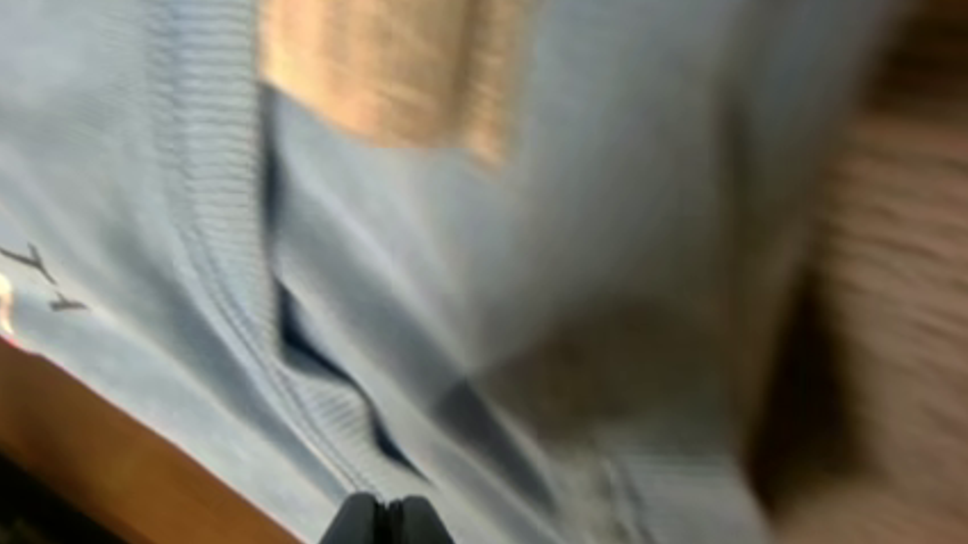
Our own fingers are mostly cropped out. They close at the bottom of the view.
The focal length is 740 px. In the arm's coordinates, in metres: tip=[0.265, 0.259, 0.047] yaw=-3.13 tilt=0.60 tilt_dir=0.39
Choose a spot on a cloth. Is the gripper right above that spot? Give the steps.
Cloth: pixel (440, 326)
Where the gripper would land: (450, 444)
Gap right in the picture ≈ -0.004 m
Gap up in the picture ≈ 0.019 m
Picture right, in the arm's axes = (cos(yaw), sin(yaw)) = (cos(-3.13), sin(-3.13)) = (-1.000, -0.012)
Picture up, in the arm's axes = (-sin(yaw), cos(yaw)) = (0.012, -1.000)
Move = gap right × picture right + gap up × picture up = -0.004 × (-1.000, -0.012) + 0.019 × (0.012, -1.000) = (0.004, -0.019) m
Goal = tip + move = (0.265, 0.259) + (0.004, -0.019) = (0.269, 0.240) m
Distance to move = √(0.004² + (-0.019)²) = 0.019 m
Lined up (within 0.02 m)? 0.019 < 0.02, so yes
